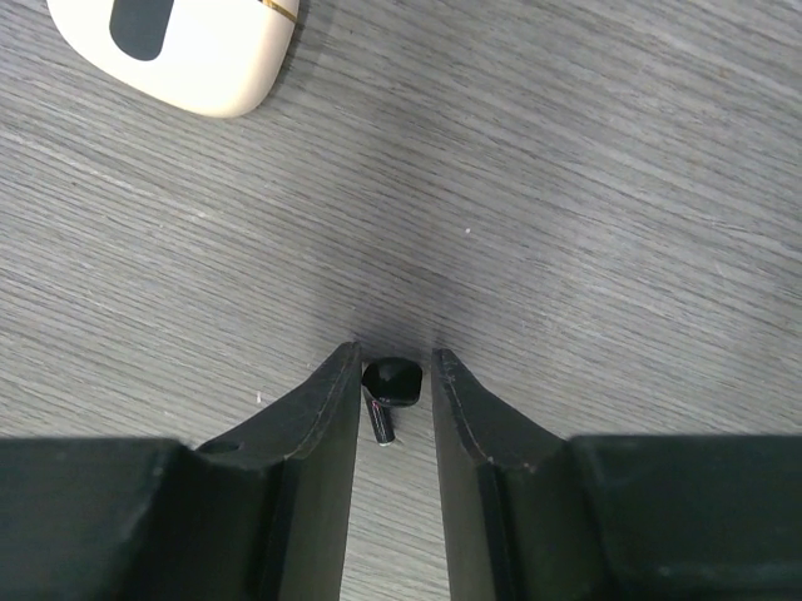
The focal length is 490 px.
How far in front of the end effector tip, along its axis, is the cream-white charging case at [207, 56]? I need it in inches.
roughly 1.1 in
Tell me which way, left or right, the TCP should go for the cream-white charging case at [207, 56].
left
